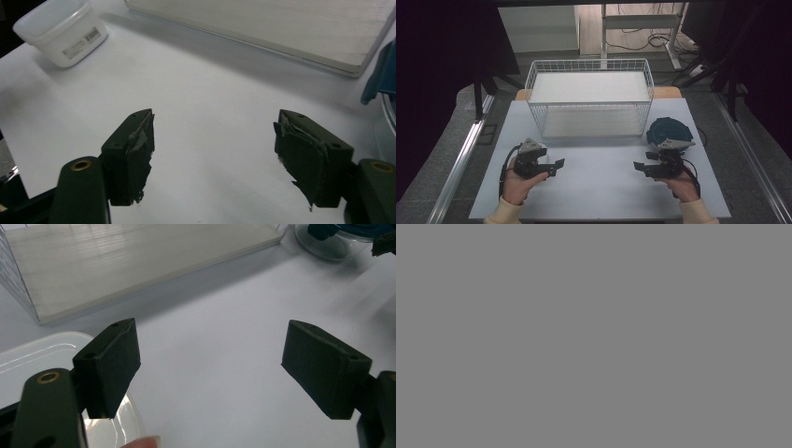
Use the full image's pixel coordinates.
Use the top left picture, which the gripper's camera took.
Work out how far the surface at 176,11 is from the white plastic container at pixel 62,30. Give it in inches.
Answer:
Around 7 in.
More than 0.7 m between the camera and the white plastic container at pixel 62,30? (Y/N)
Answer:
N.
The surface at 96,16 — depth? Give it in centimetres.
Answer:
Around 33 cm.
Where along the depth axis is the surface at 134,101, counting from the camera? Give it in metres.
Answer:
Around 0.26 m.
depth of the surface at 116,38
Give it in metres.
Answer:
Around 0.35 m.
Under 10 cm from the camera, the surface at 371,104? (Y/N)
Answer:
N.
